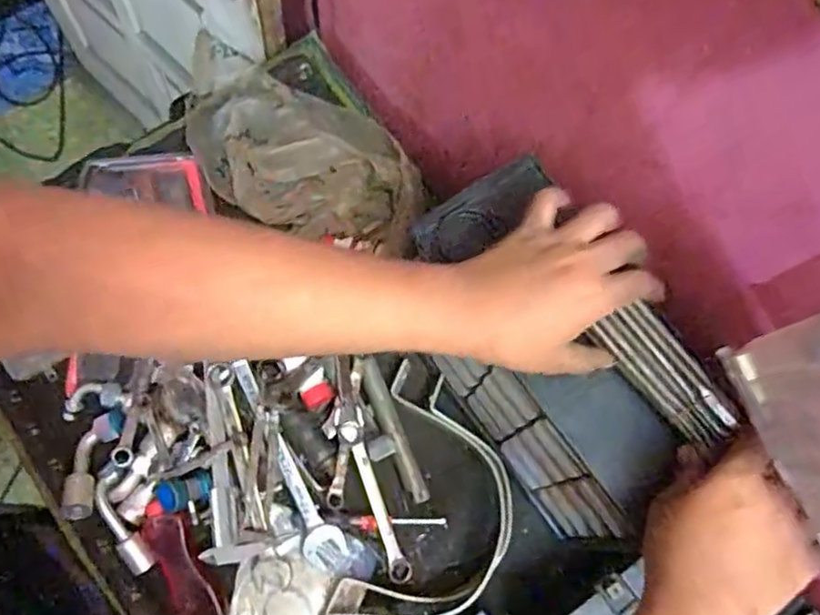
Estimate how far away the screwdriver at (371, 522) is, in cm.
66.3
